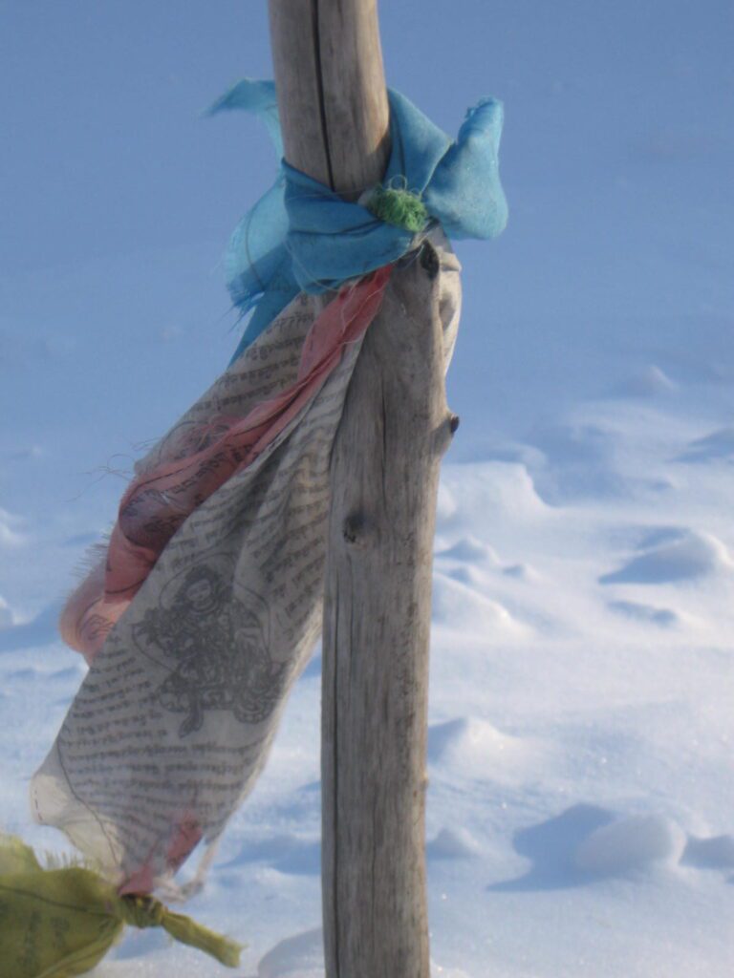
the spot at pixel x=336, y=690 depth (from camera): 87.9 cm
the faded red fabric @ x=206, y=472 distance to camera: 93.2 cm
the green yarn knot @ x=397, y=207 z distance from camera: 80.8 cm
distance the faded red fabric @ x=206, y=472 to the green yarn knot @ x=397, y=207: 19.7 cm
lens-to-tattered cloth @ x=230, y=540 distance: 92.0 cm
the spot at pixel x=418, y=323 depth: 83.6 cm
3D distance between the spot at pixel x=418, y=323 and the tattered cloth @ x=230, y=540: 16.3 cm
